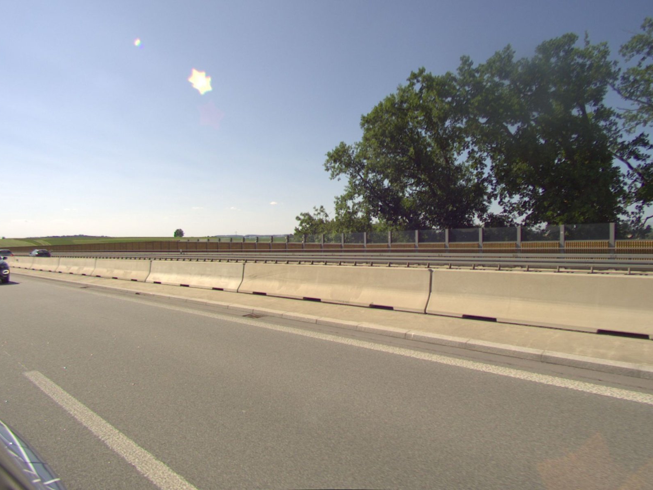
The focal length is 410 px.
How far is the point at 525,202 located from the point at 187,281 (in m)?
28.0

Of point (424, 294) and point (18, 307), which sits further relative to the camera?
point (18, 307)

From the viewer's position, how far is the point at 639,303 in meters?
5.35

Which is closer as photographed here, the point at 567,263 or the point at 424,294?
the point at 424,294

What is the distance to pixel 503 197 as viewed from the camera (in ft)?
105

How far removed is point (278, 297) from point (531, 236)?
24.1 metres

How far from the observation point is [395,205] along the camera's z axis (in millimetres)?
30775

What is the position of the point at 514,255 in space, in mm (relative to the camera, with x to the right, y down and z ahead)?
(9075, 470, 19369)

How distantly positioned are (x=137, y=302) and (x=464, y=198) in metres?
24.3

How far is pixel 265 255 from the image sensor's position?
34.5 m

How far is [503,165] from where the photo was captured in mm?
28665

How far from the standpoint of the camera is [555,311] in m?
6.02

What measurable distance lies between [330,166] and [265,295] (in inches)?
881

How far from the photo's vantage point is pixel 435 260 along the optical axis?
2201cm

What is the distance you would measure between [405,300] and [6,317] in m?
8.92

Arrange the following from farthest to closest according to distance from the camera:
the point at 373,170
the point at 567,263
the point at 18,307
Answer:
the point at 373,170 → the point at 567,263 → the point at 18,307

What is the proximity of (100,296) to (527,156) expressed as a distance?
2344cm

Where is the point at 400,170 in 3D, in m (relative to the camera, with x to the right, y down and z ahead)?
(5.08, -5.00, 27.82)

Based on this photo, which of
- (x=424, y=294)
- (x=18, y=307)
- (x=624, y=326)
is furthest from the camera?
(x=18, y=307)

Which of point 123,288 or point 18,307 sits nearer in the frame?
point 18,307

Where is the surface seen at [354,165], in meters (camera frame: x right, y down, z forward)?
(2.37, -6.39, 33.84)

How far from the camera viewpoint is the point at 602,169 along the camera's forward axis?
75.7 ft

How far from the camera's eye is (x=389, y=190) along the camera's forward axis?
30491mm
